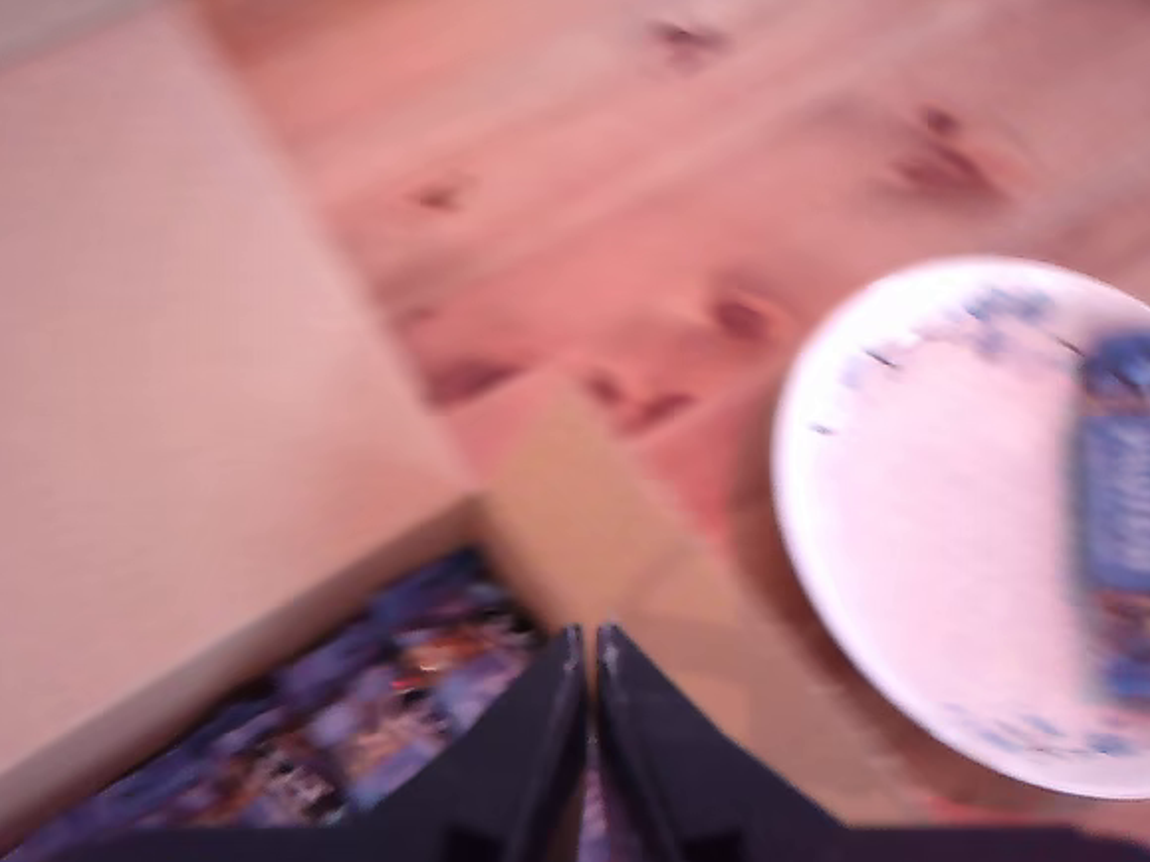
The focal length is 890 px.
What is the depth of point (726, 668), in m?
0.211
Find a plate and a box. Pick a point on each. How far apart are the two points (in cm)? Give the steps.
Plate: at (928, 403), depth ≈ 35.9 cm
Box: at (183, 452), depth ≈ 22.2 cm
Gap in the image plane ≈ 24.1 cm
Depth gap = 35.9 − 22.2 = 13.7 cm
Total distance = √(gap in the image plane² + depth gap²) = √(24.1² + 13.7²) = 27.7 cm
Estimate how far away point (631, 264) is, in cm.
38.5
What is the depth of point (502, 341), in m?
0.367
